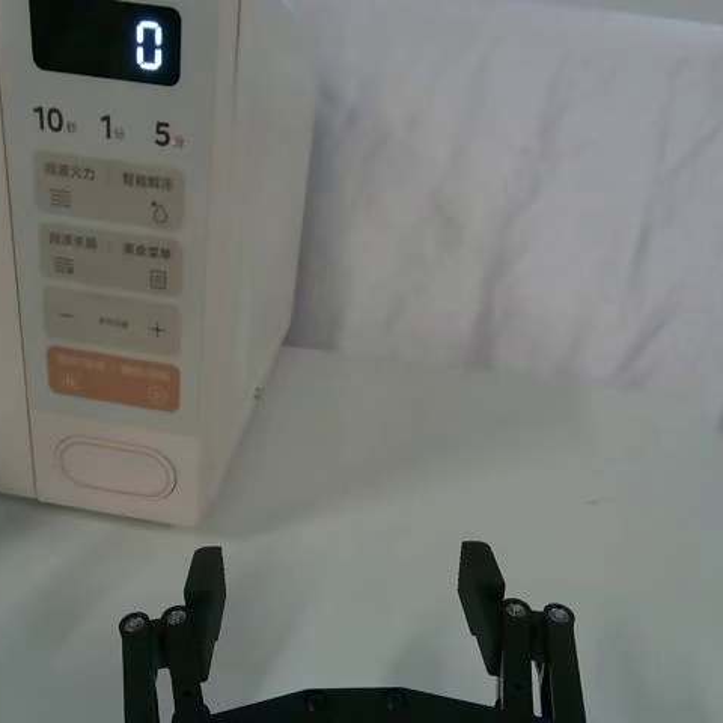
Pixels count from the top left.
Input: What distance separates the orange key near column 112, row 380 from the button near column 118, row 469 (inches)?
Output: 1.8
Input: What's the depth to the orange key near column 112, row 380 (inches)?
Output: 10.0
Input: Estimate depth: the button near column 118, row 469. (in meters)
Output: 0.273
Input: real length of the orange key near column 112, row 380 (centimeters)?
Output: 5.8
